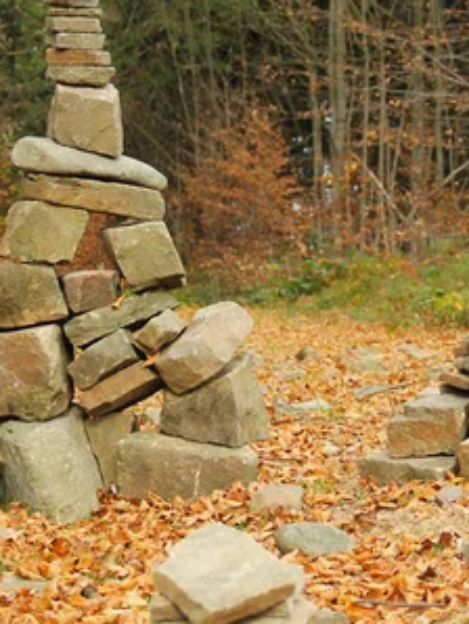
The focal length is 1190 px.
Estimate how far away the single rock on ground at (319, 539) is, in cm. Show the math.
Endpoints: (275, 539), (354, 539)
Actual span ~ 34.9 cm
Span in pixels = 354 - 275 = 79 px
Distance = focal length * actual span / span in pixels = 1190 * 34.9 / 79 = 525.7 cm
